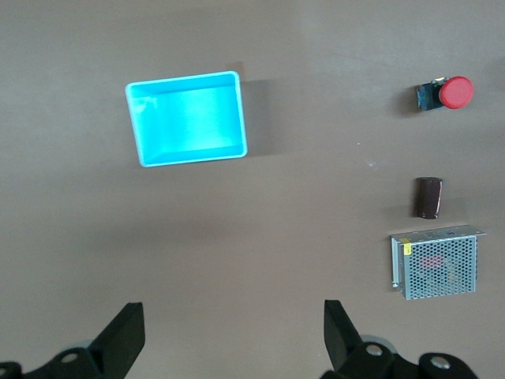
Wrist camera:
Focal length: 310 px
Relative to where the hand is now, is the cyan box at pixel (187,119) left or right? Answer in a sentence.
The side of the gripper that the cyan box is on is the left.

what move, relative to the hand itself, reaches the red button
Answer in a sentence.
Using the gripper's own axes, the move from the fingertips to the red button is 257 mm right, 168 mm up and 227 mm forward.

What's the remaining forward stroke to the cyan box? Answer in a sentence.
To be level with the cyan box, the gripper must still advance 314 mm.

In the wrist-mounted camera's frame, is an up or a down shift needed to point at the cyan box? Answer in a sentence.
Judging by the wrist camera, the tool tip reaches alignment with the cyan box by moving up.

